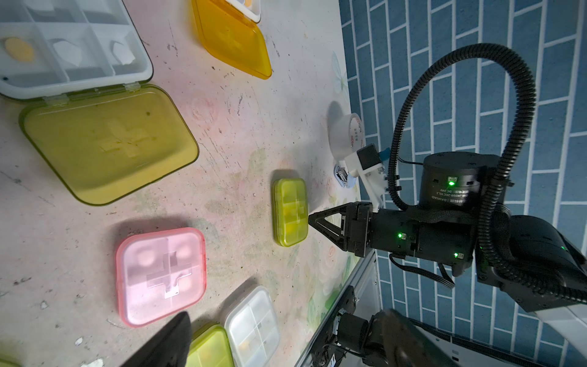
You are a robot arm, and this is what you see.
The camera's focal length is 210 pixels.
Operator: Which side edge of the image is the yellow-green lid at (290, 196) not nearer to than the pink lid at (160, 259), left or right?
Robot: Left.
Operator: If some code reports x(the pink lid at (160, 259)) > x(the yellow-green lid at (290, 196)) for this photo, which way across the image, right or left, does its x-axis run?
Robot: Left.
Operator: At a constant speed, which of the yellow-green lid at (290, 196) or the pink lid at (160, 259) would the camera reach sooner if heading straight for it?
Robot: The pink lid.
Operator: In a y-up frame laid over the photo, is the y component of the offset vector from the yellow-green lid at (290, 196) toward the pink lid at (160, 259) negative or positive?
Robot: Negative.
